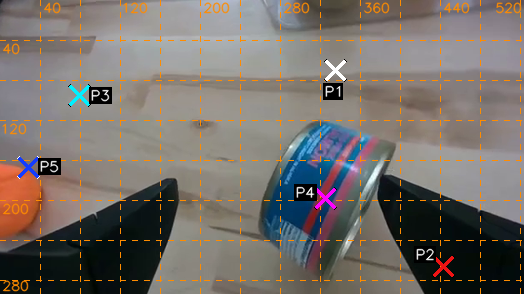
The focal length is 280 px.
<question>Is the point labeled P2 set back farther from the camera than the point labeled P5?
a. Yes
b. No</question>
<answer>b. No</answer>
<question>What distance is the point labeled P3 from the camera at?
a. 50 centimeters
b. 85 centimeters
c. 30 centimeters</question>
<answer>c. 30 centimeters</answer>
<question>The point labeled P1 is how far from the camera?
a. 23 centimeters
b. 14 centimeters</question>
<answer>a. 23 centimeters</answer>
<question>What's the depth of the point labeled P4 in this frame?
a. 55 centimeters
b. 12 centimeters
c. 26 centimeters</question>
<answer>b. 12 centimeters</answer>
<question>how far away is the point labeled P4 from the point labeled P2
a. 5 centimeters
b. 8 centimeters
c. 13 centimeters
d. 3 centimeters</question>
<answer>a. 5 centimeters</answer>
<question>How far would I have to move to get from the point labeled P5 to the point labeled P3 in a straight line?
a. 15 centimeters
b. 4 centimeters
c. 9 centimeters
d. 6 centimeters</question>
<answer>c. 9 centimeters</answer>
